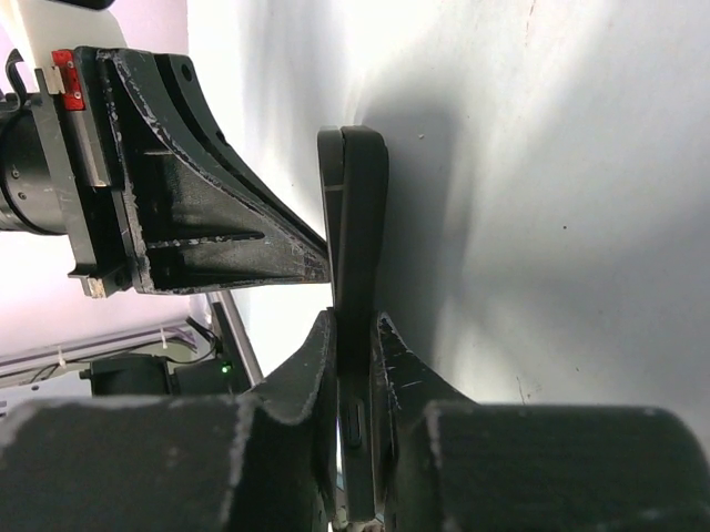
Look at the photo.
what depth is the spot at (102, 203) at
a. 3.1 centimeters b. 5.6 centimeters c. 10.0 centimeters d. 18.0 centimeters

d

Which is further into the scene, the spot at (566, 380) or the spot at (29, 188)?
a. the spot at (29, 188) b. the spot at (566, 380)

a

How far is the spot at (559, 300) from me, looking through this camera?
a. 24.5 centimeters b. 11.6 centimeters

b

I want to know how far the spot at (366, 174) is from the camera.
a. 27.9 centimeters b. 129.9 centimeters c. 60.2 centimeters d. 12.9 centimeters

d

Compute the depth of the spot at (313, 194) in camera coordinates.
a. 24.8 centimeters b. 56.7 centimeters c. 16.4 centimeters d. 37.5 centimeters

a

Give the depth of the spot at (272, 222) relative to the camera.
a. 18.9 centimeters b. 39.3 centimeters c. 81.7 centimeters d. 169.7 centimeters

a

